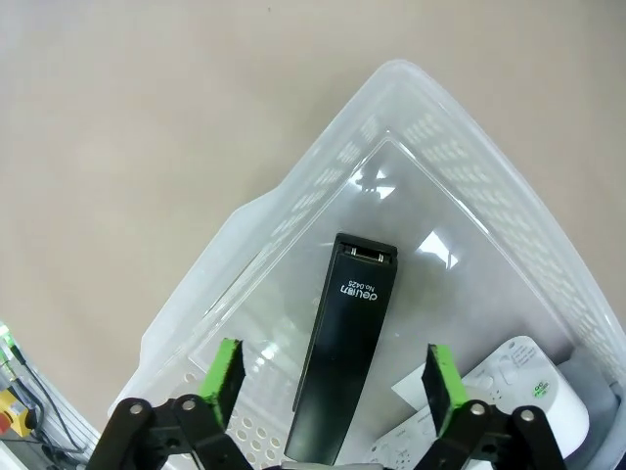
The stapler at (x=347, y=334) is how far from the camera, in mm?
Roughly 172 mm
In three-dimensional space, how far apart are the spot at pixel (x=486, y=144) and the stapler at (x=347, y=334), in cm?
Roughly 12.3 cm
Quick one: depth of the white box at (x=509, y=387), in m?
Roughly 0.152 m
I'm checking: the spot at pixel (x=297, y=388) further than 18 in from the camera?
No
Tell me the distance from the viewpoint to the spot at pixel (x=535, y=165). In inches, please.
Roughly 6.5 in
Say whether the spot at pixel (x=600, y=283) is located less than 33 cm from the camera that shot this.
Yes
